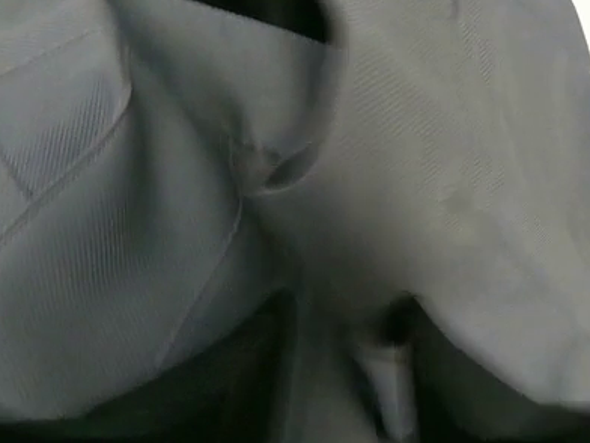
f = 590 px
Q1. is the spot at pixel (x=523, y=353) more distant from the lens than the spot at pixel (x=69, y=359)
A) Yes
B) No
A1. A

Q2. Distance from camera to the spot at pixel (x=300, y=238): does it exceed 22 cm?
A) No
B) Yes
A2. A

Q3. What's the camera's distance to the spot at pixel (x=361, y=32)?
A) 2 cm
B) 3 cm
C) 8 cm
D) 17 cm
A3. D

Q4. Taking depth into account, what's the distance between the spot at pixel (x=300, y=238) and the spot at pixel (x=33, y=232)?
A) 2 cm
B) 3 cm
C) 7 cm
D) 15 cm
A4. C

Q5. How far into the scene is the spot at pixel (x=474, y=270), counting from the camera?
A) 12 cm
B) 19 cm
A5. B

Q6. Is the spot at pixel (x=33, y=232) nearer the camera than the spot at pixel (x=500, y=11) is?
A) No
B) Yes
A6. B

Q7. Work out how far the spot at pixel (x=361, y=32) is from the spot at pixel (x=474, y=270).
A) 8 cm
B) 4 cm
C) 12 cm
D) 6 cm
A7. A

